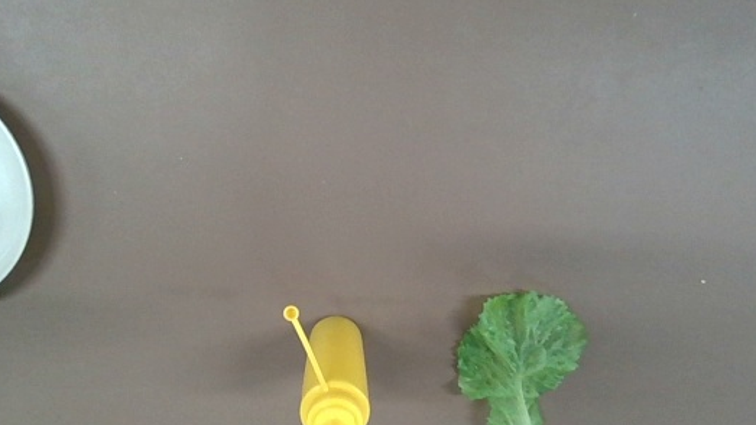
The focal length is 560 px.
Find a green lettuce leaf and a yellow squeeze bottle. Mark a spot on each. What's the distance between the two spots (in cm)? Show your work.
Green lettuce leaf: at (525, 341), depth ≈ 50.3 cm
Yellow squeeze bottle: at (336, 404), depth ≈ 36.6 cm
Gap across the image ≈ 16.6 cm
Depth gap = 50.3 - 36.6 = 13.7 cm
Distance = sqrt(gap across the image^2 + depth gap^2) = sqrt(16.6^2 + 13.7^2) = 21.5 cm
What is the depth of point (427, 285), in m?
0.506
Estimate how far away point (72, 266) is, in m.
0.489
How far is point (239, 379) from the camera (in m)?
0.519
